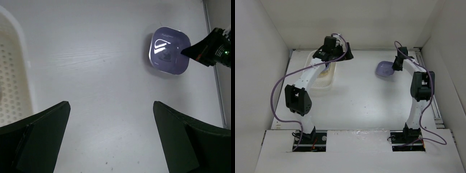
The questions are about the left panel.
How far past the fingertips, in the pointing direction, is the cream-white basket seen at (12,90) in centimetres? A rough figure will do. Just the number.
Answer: 10
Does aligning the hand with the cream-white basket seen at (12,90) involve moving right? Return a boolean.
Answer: False
